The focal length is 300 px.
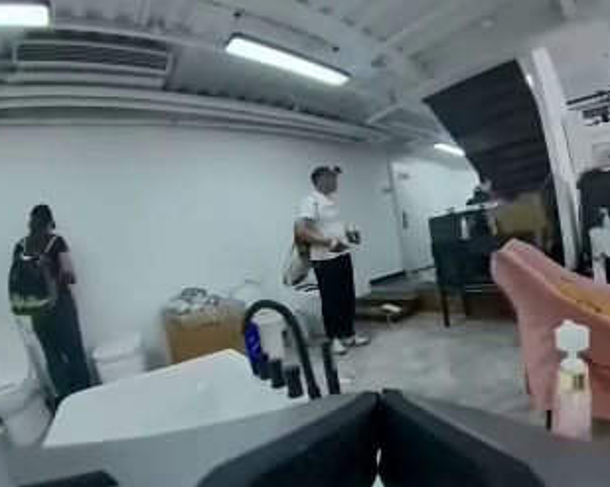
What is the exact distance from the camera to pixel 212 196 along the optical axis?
3.361 metres

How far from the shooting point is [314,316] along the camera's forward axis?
3244 millimetres

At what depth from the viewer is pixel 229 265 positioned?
11.065ft

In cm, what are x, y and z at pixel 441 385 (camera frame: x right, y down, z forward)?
(82.7, 92.1, 164.5)

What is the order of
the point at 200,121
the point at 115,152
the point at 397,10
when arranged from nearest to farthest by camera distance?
the point at 397,10 → the point at 115,152 → the point at 200,121

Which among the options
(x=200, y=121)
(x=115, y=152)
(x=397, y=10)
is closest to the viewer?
(x=397, y=10)

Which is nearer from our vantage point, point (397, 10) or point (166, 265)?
point (397, 10)

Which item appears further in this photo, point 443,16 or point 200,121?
point 200,121

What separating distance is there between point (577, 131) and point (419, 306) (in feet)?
9.949

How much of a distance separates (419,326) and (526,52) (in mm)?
3129

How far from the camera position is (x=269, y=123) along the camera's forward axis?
366.5 centimetres

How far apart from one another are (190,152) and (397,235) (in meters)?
3.420

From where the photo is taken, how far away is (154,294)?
9.590 feet

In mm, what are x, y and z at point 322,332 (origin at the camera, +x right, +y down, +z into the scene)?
(171, 970, 3208)

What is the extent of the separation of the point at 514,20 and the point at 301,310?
146.62 inches

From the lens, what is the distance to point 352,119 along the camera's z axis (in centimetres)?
426.7

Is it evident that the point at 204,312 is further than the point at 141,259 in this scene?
No

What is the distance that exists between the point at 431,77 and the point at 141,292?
3828 mm

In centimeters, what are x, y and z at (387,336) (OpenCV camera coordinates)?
(80.3, 94.1, 283.0)

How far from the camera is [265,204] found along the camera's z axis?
145.62 inches

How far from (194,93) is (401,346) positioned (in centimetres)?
349.7

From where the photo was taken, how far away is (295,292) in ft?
12.308

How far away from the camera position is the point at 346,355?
256.4cm
